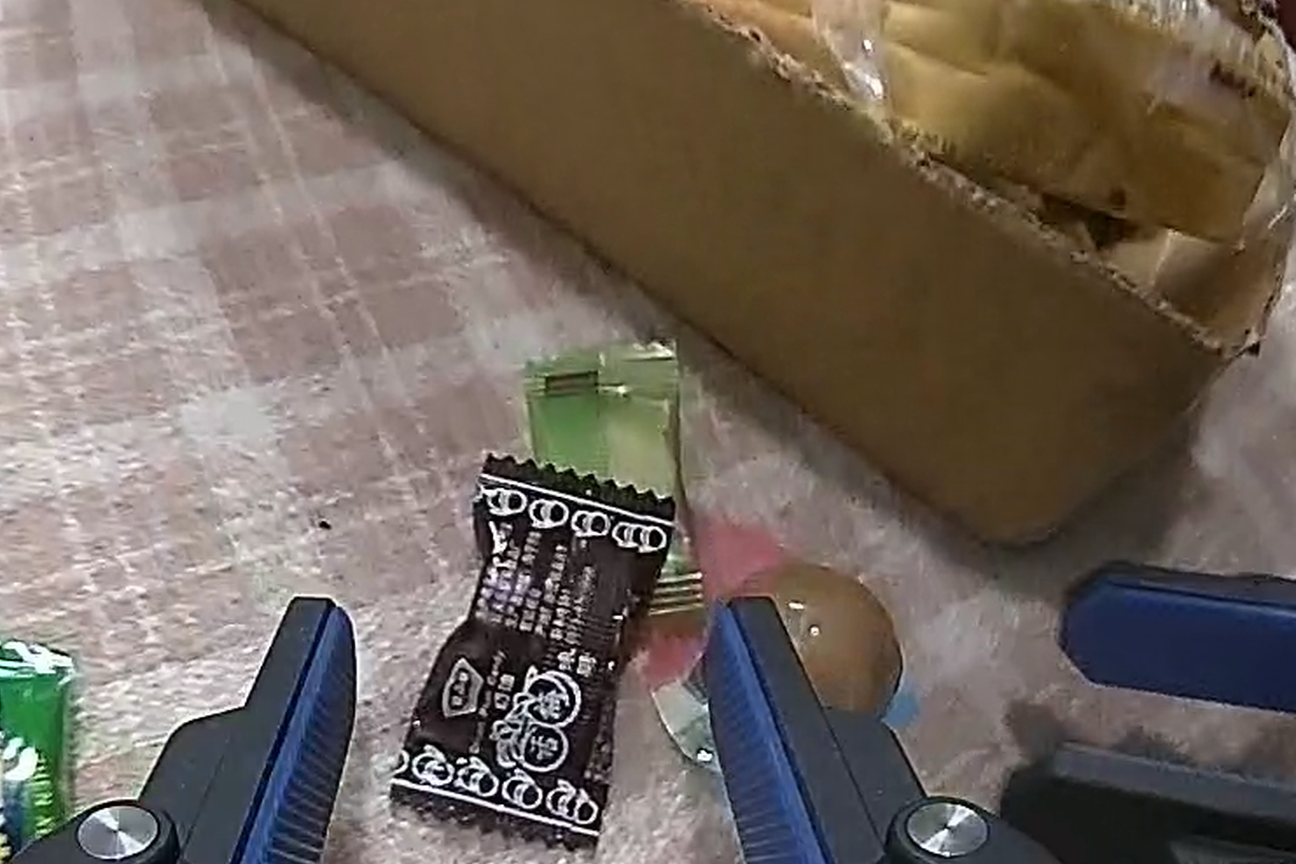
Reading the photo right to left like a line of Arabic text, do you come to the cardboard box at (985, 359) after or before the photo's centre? before
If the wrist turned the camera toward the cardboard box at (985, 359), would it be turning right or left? right
